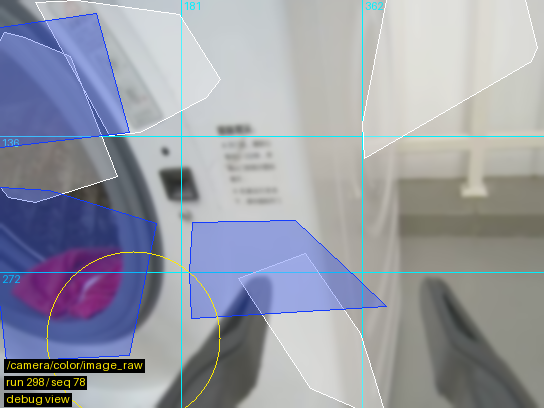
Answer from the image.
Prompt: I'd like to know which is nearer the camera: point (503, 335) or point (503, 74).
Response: Point (503, 335), by the look of it.

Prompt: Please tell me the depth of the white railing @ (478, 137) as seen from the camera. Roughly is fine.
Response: Roughly 864 millimetres from the viewpoint.

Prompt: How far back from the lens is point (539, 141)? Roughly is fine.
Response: It's roughly 861 millimetres from the lens.

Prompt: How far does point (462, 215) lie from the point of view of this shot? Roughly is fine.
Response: It's 858 millimetres away.

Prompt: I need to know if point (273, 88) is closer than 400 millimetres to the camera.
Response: Yes

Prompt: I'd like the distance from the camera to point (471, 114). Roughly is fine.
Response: Its depth is about 889 millimetres.

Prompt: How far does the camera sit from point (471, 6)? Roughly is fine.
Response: Somewhere near 807 millimetres.

